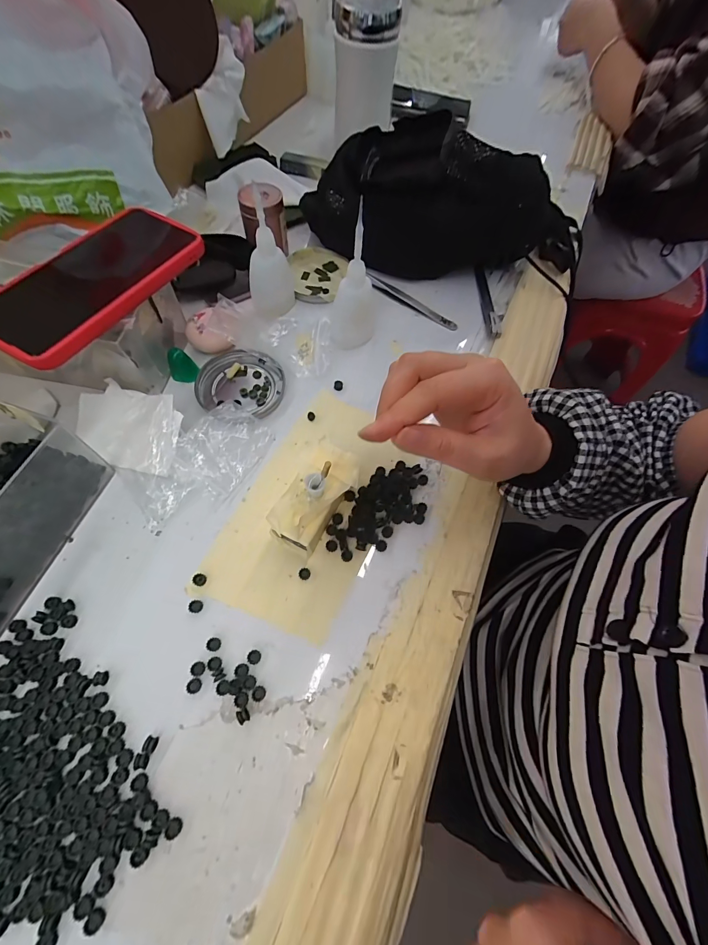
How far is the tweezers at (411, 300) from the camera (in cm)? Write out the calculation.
Opposite edges: (368, 277), (456, 330)
Physical size across the view: about 11.2 cm
Size in pixels = sqrt((456 - 368)^2 + (330 - 277)^2) = 103 px
Focal length: about 360 px
Depth = focal length * physical size / size in pixels = 360 * 11.2 / 103 = 39.1 cm
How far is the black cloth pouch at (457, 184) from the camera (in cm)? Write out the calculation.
Opposite edges: (300, 203), (550, 188)
Physical size across the view: about 26.5 cm
Size in pixels = sqrt((550 - 300)^2 + (203 - 188)^2) = 250 px
Depth = focal length * physical size / size in pixels = 360 * 26.5 / 250 = 38.2 cm
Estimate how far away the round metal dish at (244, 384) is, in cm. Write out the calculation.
Opposite edges: (194, 384), (284, 384)
Physical size across the view: about 8.5 cm
Size in pixels = 284 - 194 = 90 px
Depth = focal length * physical size / size in pixels = 360 * 8.5 / 90 = 34.0 cm
